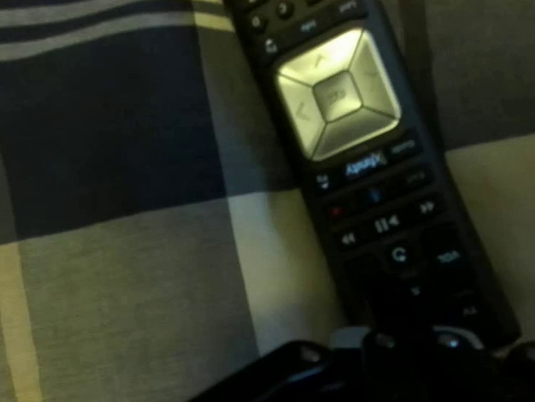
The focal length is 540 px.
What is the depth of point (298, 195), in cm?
18.3
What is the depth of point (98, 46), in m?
0.185
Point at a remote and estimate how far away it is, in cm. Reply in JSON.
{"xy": [402, 248], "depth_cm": 17.0}
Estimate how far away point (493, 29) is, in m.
0.182
